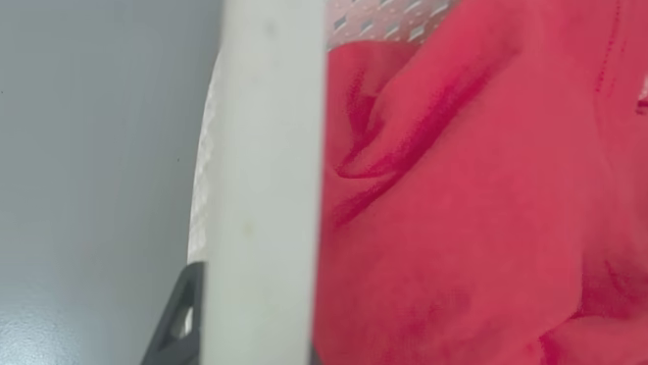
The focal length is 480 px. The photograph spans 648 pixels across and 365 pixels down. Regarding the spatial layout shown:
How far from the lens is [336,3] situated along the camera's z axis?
0.580ft

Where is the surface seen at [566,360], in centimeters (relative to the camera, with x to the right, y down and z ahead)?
(6.6, 4.9, 14.1)

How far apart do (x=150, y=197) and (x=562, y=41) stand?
161 millimetres

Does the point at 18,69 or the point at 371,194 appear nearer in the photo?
the point at 371,194

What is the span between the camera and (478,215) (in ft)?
0.46

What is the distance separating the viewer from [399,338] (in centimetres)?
13.6

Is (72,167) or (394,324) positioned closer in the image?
(394,324)

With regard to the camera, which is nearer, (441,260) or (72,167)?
(441,260)

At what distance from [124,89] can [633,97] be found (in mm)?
194

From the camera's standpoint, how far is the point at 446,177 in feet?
0.47

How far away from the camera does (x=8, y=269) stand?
16.6 centimetres

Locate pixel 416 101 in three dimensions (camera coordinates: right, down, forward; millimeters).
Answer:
(27, -25, 154)

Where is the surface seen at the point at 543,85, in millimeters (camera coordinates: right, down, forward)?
(67, -30, 164)

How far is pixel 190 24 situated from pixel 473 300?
0.531 ft

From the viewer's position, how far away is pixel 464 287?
13.6 centimetres

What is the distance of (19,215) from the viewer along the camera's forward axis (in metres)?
0.17

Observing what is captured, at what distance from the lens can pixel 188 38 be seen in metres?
0.21

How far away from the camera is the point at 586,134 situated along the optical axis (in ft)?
0.55

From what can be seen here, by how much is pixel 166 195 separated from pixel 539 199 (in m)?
0.14

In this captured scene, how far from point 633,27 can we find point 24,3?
0.23 meters

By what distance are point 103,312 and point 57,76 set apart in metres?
0.10
